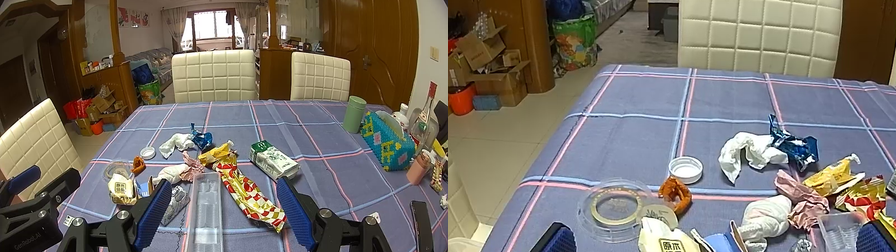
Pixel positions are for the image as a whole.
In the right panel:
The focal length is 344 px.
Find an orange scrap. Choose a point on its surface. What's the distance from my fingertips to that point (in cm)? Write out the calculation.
Where the fingertips would meet: pixel (715, 222), depth ≈ 13.1 cm
Orange scrap: pixel (676, 194), depth ≈ 37.3 cm
Ahead = object depth - fingertip depth = 37.3 - 13.1 = 24.2 cm
Right of the fingertips ≈ -4.2 cm
Down from the fingertips ≈ 3.3 cm
Distance = √(ahead² + right² + down²) = √(24.2² + (-4.2)² + 3.3²) = 24.8 cm
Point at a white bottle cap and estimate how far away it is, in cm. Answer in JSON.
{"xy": [686, 170], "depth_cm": 40.8}
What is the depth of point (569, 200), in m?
0.35
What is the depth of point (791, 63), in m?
0.81
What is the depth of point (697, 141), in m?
0.47
